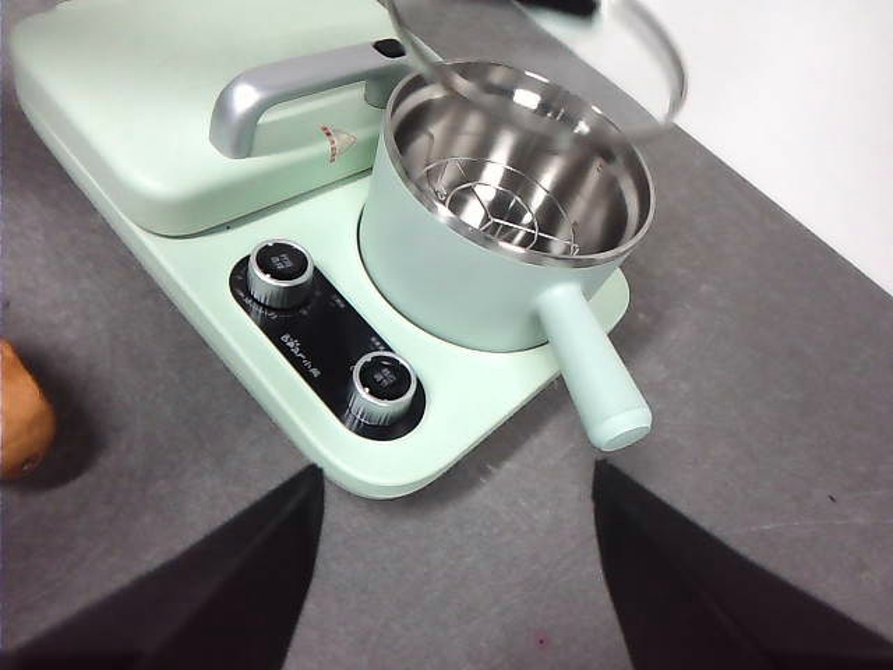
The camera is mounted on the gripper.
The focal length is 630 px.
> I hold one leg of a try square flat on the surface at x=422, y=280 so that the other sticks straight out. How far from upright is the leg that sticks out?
Approximately 89°
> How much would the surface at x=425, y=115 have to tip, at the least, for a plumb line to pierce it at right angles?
Approximately 61°
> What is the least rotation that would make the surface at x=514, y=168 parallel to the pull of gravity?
Approximately 23°
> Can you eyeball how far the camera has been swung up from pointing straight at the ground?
Approximately 39°
